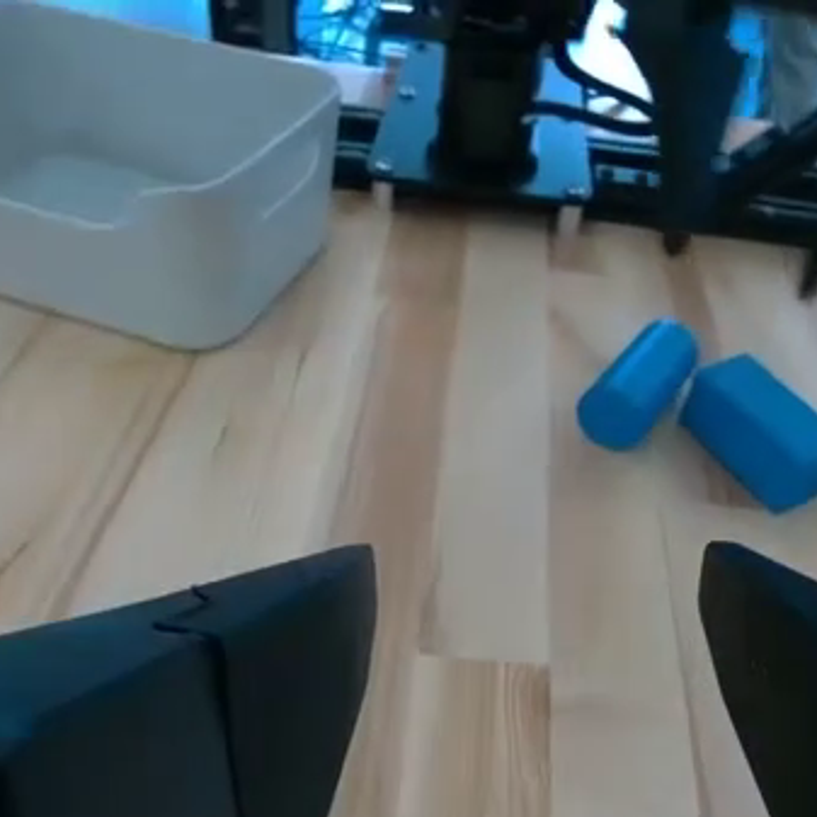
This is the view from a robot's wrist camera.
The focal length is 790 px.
Q: Looking through the camera, how would the blue block at pixel (752, 423) have to move, left/right, up/down and forward/back, to end up at the cylinder at pixel (633, 391)? I need it in cm.
A: 5 cm to the left, 1 cm up and 0 cm forward.
Q: Estimate the width of the cylinder at pixel (633, 391): is it above 1 cm? Reply YES or NO.
A: YES.
